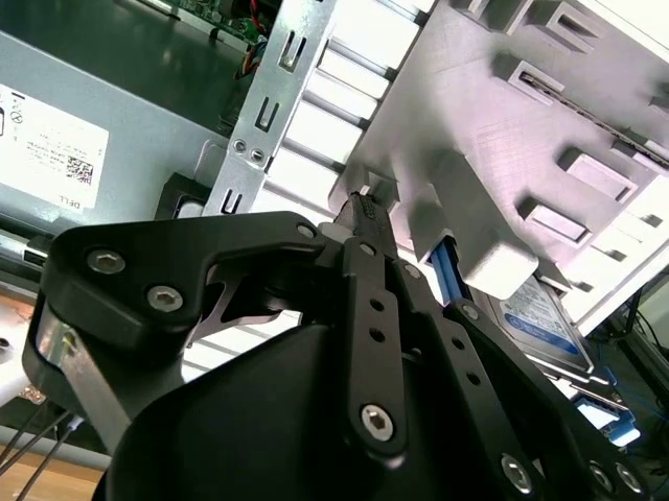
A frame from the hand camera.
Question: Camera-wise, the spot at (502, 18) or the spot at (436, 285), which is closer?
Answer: spot at (502, 18)

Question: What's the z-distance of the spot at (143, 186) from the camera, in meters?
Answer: 0.169

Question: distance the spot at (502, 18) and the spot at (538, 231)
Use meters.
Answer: 0.176

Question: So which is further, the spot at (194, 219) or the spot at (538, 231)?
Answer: spot at (538, 231)

